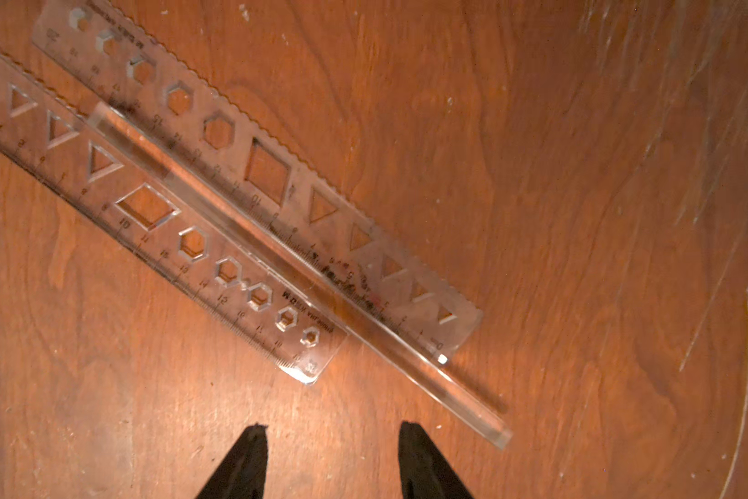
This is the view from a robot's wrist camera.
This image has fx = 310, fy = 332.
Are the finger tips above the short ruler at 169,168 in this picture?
no
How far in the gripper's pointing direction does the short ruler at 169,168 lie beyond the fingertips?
~6.9cm
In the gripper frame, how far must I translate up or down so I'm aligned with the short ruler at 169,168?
6.6cm up
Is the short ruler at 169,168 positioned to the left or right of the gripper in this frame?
left
